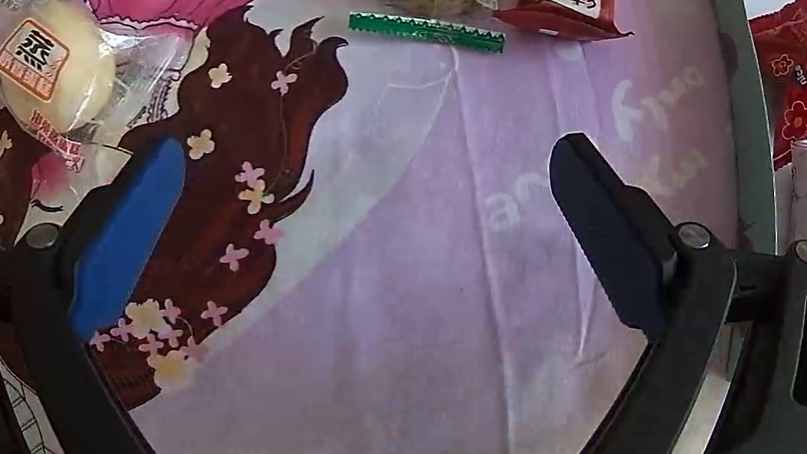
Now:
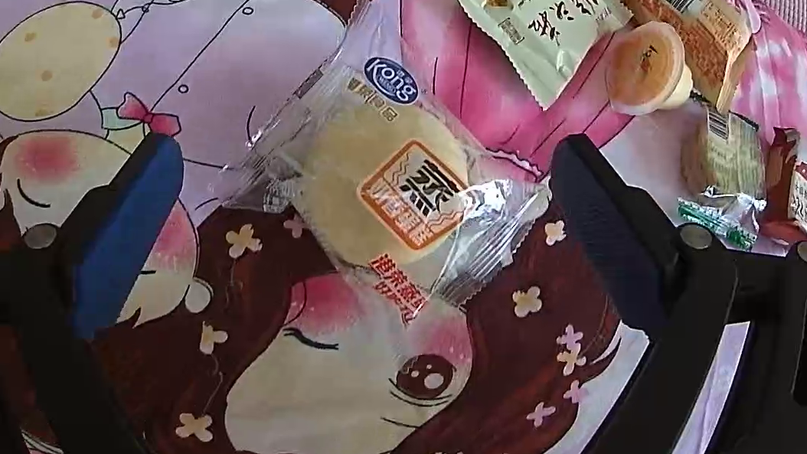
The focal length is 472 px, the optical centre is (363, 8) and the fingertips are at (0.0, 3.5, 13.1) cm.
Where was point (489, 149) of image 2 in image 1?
[148, 20]
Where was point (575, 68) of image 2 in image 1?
out of view
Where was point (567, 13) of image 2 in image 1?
out of view
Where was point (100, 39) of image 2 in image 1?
out of view
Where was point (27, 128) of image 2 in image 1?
out of view
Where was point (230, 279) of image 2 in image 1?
out of view
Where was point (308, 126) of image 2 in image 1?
out of view
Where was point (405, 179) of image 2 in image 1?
[17, 46]
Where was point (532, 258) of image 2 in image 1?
[197, 103]
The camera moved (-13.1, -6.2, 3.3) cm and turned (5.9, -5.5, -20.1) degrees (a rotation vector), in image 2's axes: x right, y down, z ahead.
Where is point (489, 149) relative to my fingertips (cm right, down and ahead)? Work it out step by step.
Same point in image 1: (148, 20)
Lens distortion: too large to triangulate
Depth by eye ≈ 18.3 cm
Right of the camera ≈ 5.2 cm
Down from the camera ≈ 5.8 cm
Offset = (right, down, depth) − fingertips = (5.2, 5.8, 18.3) − (0.0, 3.5, 13.1) = (5.2, 2.3, 5.2) cm
If I closed now, would that point be between the fingertips? no
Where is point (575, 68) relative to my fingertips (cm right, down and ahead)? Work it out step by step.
Same point in image 1: out of view, so can't triangulate
Depth by eye ≈ 20.6 cm
Right of the camera ≈ 10.0 cm
Down from the camera ≈ 2.8 cm
Offset = (right, down, depth) − fingertips = (10.0, 2.8, 20.6) − (0.0, 3.5, 13.1) = (10.0, -0.7, 7.5) cm
If I closed now, would that point be between the fingertips? no
